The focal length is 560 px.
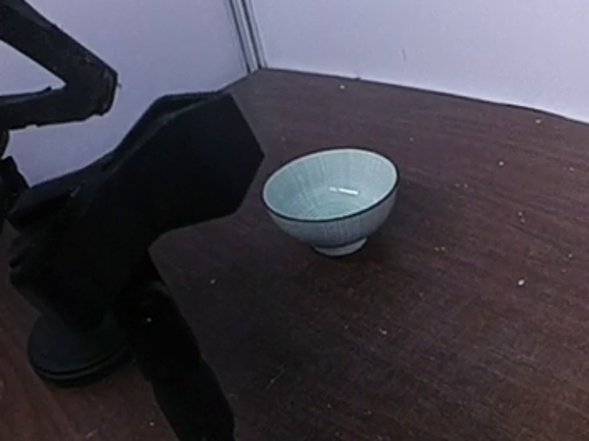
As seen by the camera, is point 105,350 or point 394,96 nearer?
point 105,350

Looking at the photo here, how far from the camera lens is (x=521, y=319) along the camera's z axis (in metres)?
0.369

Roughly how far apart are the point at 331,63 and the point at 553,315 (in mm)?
602

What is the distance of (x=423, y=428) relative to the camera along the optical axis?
0.315m

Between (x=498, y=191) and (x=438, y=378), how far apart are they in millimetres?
227

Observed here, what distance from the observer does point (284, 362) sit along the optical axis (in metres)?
0.384

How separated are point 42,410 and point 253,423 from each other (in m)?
0.173

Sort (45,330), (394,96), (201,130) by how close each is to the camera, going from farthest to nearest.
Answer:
(394,96), (45,330), (201,130)

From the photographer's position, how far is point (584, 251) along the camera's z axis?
0.412m

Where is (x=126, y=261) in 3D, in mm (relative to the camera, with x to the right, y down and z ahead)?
(-48, 11, 157)

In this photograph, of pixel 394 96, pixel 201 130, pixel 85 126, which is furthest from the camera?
pixel 85 126

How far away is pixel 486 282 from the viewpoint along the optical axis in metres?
0.407

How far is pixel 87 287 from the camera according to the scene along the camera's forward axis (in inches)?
5.93

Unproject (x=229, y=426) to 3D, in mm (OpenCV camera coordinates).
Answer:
(-26, 82, 214)

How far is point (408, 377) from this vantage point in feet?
1.147

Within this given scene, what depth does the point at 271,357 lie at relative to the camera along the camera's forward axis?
39.0 cm

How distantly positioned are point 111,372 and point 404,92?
0.521 meters

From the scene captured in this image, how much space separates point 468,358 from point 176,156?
0.270 m

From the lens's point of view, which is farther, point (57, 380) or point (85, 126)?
point (85, 126)

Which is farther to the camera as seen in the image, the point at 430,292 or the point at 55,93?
the point at 430,292

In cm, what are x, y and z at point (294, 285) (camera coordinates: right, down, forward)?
(0.0, 5.2, 45.0)

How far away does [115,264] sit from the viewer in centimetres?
15.5

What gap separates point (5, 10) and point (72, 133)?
0.659 m
